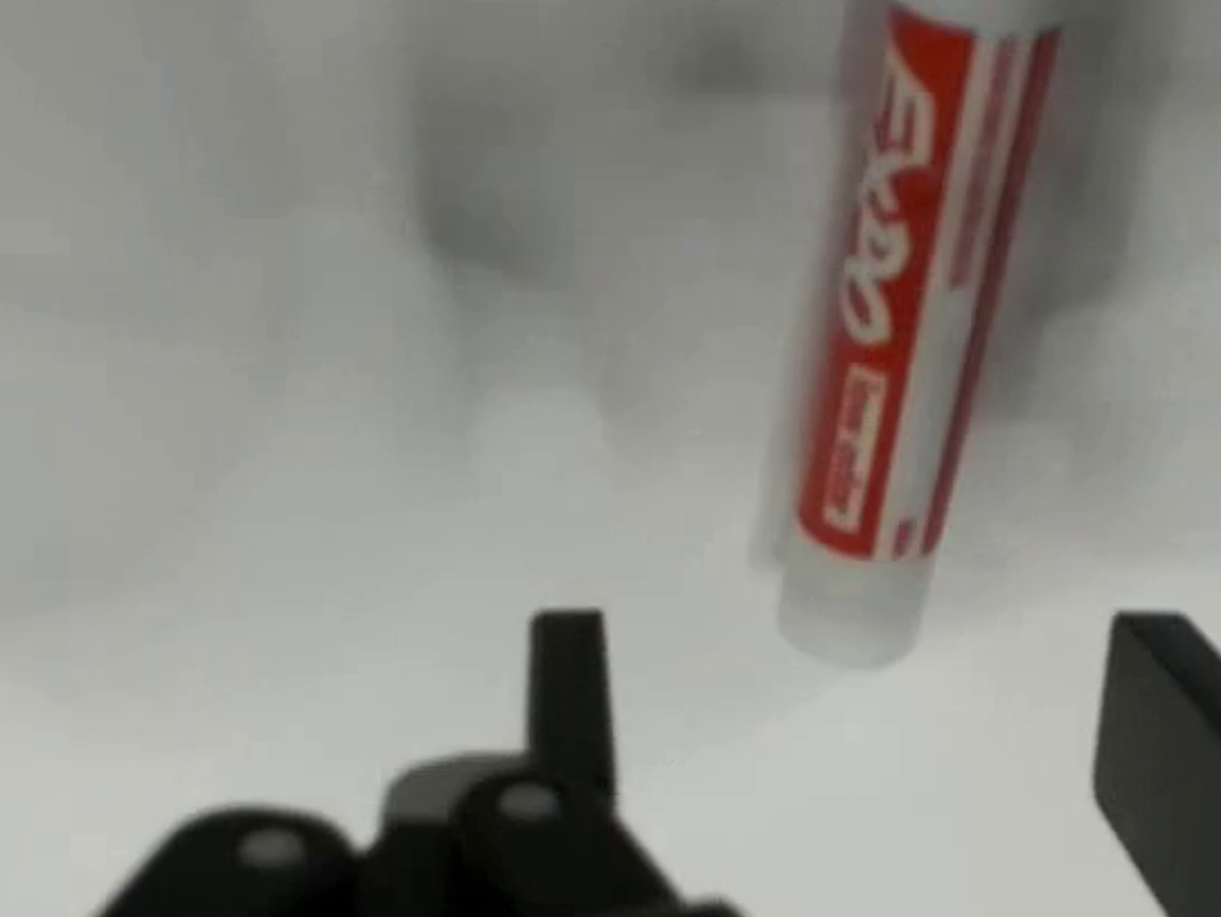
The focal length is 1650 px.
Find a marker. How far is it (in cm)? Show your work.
Position in the image: (954, 88)
Edges: (856, 157), (1018, 196)
Apparent size = sqrt((1018 - 856)^2 + (196 - 157)^2) = 167 px
Real size: about 1.7 cm
Depth = focal length * real size / apparent size = 1650 * 1.7 / 167 = 16.8 cm
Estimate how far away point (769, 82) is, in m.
0.179
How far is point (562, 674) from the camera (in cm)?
14.8
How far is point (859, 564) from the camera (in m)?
0.196
